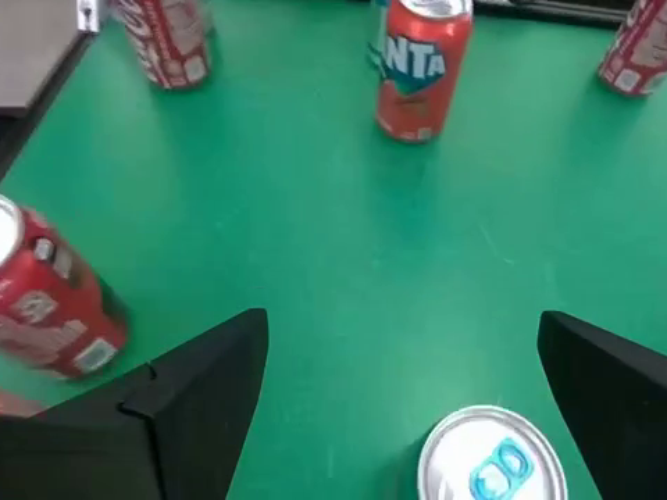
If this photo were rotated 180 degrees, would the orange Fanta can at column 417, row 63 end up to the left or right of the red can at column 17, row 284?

left

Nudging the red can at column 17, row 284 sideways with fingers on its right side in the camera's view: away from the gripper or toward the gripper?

away from the gripper

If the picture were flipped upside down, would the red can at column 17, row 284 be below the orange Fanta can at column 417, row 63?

no

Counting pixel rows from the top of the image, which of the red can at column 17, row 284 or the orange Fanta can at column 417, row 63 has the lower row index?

the orange Fanta can

